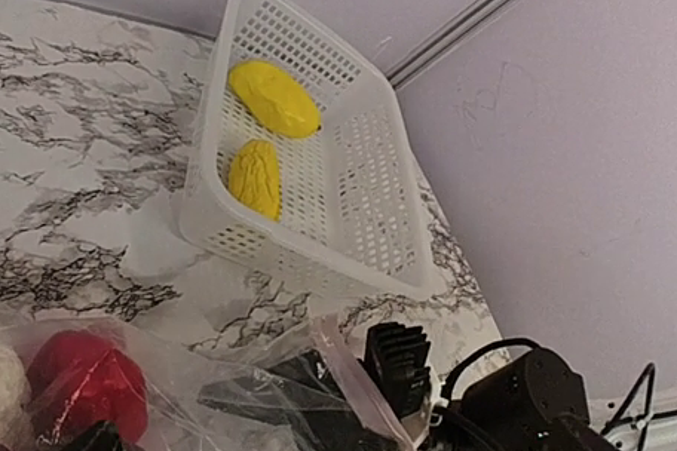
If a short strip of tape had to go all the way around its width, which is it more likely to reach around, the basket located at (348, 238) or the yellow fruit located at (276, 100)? the yellow fruit
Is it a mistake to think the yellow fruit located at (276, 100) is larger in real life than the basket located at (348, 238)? yes
